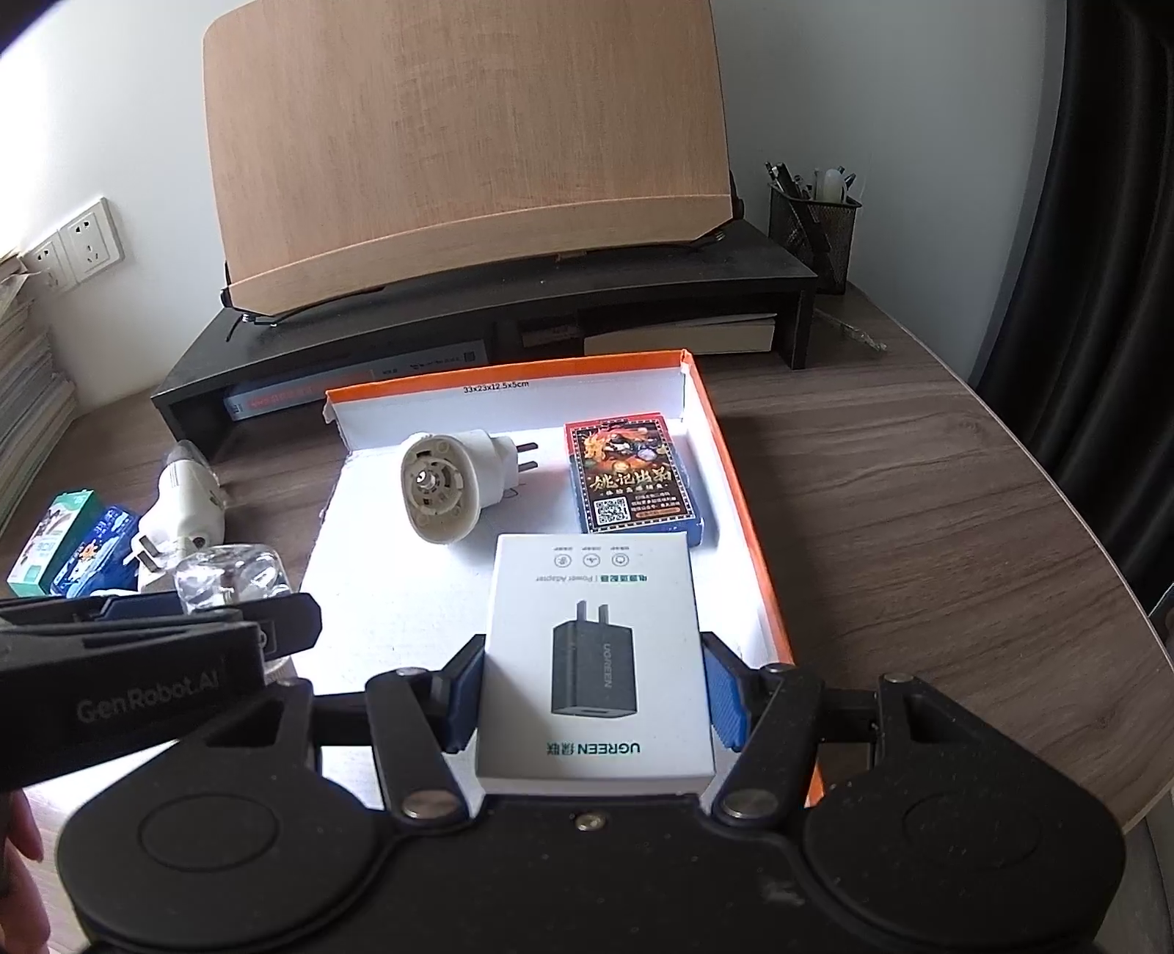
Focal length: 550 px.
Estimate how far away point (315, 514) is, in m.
0.310
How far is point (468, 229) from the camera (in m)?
0.333
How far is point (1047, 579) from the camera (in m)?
0.230
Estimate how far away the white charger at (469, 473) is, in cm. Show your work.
True size ~ 4.6 cm
Endpoints: (466, 431), (473, 526)
Apparent size = sqrt((473 - 466)**2 + (526 - 431)**2) = 95 px
Depth = focal length * true size / apparent size = 550 * 4.6 / 95 = 26.6 cm
